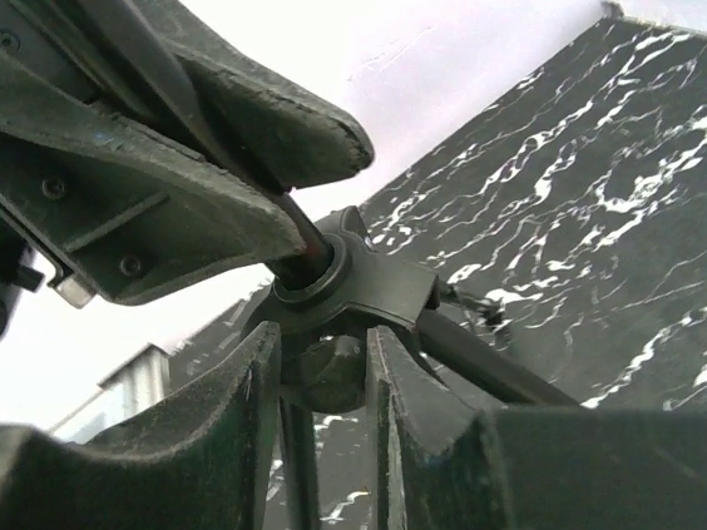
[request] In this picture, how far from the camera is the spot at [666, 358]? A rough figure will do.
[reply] Somewhere near 15 in.
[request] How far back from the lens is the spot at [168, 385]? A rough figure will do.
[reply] 26 in, roughly.
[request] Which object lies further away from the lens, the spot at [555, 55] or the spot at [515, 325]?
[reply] Probably the spot at [555, 55].
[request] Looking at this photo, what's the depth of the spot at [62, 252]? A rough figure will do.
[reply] Close to 6 in.
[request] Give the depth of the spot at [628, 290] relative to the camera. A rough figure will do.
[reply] Maybe 17 in.
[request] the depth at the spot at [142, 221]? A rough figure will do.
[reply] Roughly 6 in from the viewpoint.
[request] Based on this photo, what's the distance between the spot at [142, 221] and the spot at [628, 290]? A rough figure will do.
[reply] Around 15 in, point to point.
